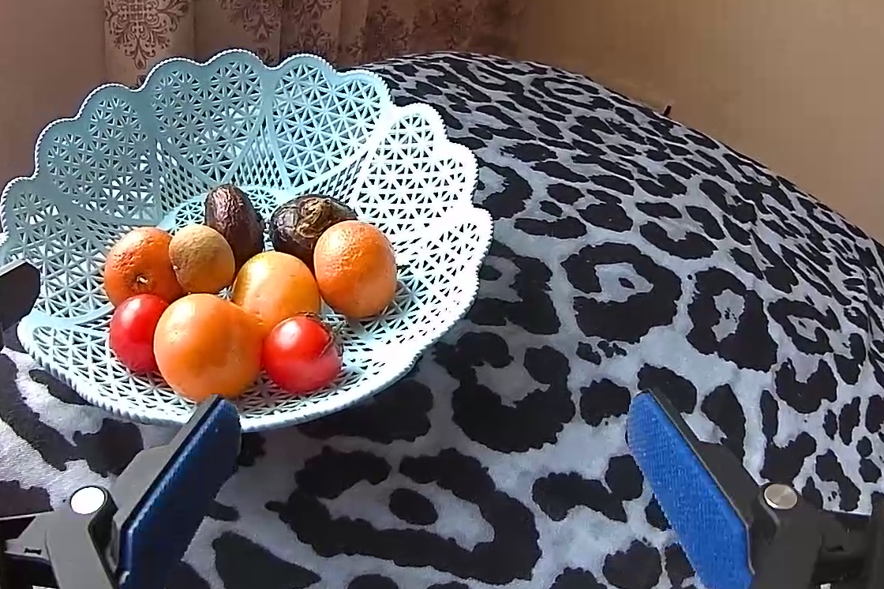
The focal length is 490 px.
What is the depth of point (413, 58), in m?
0.451
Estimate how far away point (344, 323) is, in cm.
21.0
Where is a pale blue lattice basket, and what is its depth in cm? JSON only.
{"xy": [142, 155], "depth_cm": 22.9}
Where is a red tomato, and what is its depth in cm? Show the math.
Location: (300, 350)
Opposite edges: (277, 324), (323, 385)
Size in the image = √((323 - 277)² + (385 - 324)²) = 76 px
Actual size ≈ 2.6 cm
Depth = focal length · actual size / size in the image = 490 · 2.6 / 76 = 16.8 cm
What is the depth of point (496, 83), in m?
0.437
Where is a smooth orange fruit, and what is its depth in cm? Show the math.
Location: (357, 272)
Opposite edges: (346, 221), (365, 318)
Size in the image = √((365 - 346)² + (318 - 221)²) = 99 px
Actual size ≈ 4.0 cm
Depth = focal length · actual size / size in the image = 490 · 4.0 / 99 = 19.8 cm
